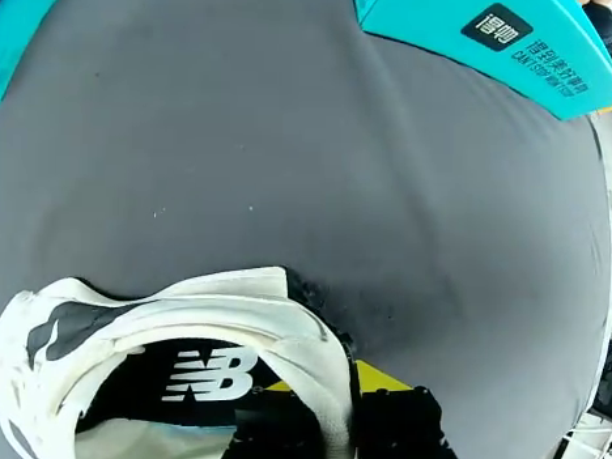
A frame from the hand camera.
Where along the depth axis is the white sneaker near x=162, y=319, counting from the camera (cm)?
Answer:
9.5 cm, roughly.
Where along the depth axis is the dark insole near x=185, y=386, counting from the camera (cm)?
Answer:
10.9 cm, roughly.
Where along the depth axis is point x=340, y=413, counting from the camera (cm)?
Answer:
7.4 cm, roughly.
